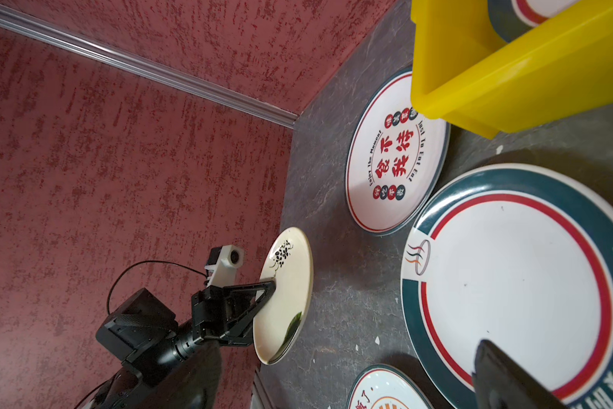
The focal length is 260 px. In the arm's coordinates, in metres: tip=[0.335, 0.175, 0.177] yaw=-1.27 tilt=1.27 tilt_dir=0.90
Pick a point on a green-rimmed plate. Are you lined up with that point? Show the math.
Green-rimmed plate: pixel (530, 290)
Going straight down, the gripper lands at: (553, 349)
Offset right in the image ≈ -0.003 m
Offset up in the image ≈ 0.034 m
Image right, in the arm's axes = (cos(yaw), sin(yaw)) = (cos(-1.27), sin(-1.27)) = (0.296, -0.955)
Image up, in the arm's axes = (-sin(yaw), cos(yaw)) = (0.955, 0.296)
Move = offset right × image right + offset up × image up = -0.003 × (0.296, -0.955) + 0.034 × (0.955, 0.296) = (0.032, 0.013) m
Goal = tip + move = (0.335, 0.175) + (0.032, 0.013) = (0.367, 0.188) m
Distance to move = √(0.032² + 0.013²) = 0.035 m
Lined up (within 0.02 m)? 0.035 ≥ 0.02, so no
